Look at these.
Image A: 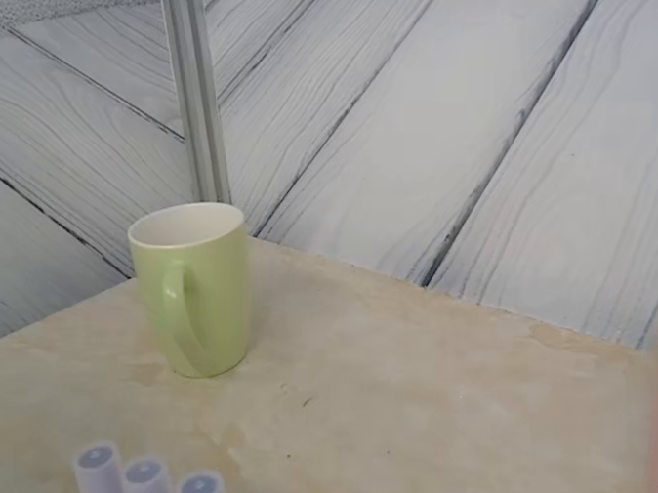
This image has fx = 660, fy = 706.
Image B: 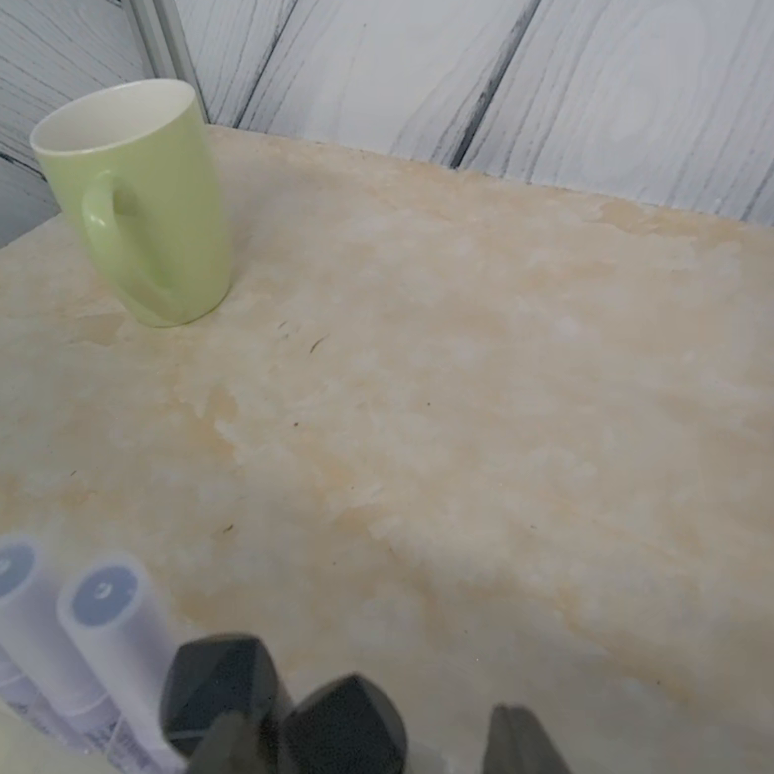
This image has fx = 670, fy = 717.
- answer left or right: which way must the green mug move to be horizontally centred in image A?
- right
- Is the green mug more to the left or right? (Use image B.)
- left
